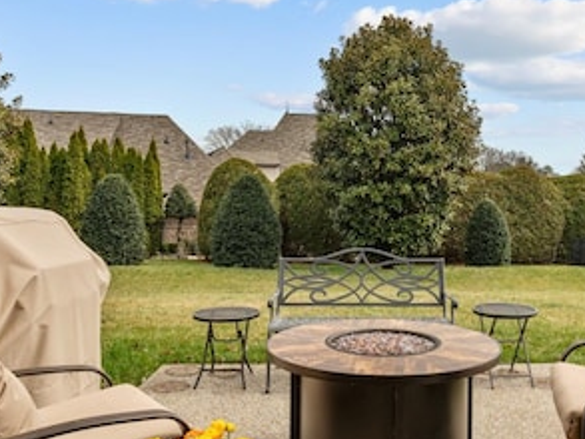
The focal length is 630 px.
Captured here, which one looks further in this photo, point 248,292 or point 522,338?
point 248,292

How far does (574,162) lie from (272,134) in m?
27.0

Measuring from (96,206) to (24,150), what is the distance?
9.59ft

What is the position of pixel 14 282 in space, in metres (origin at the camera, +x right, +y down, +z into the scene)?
(-1.42, 0.32, 3.53)

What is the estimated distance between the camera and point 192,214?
20876 millimetres

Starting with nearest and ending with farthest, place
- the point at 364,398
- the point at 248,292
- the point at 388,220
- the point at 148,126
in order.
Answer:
the point at 364,398 → the point at 248,292 → the point at 388,220 → the point at 148,126

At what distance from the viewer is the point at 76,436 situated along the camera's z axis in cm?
266

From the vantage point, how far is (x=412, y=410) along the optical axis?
3048 mm

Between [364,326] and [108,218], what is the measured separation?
41.1 feet

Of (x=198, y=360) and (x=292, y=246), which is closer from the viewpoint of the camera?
(x=198, y=360)

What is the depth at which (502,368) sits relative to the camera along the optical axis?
575 cm

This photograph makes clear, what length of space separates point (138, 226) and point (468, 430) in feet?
43.8

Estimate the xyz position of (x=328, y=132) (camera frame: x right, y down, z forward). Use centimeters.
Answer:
(91, -209, 1523)

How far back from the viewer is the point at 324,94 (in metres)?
15.6

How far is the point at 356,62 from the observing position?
1505 centimetres

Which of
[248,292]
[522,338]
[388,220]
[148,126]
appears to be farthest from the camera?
[148,126]

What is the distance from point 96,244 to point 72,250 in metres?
12.0

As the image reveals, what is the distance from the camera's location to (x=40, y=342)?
3.57m

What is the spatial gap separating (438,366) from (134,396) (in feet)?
4.64

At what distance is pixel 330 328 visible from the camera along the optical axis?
3980 millimetres

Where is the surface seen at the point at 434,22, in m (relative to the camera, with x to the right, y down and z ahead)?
(3.58, -4.93, 15.47)

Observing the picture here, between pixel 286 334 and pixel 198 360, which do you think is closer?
pixel 286 334

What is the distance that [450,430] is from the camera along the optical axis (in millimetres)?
3186
